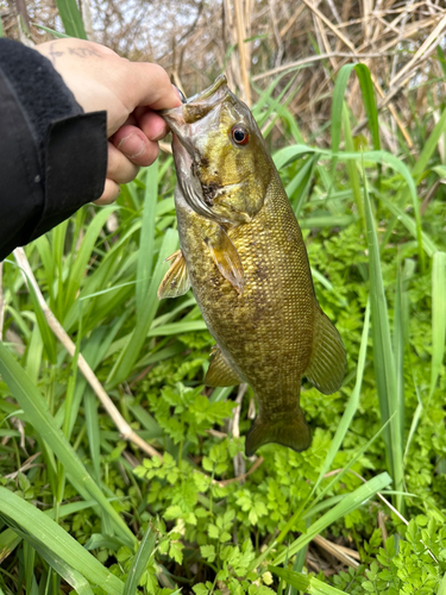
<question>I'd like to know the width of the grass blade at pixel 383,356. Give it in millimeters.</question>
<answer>17 mm.</answer>
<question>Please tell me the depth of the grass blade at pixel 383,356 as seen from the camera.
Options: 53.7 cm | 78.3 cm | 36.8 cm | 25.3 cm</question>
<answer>53.7 cm</answer>
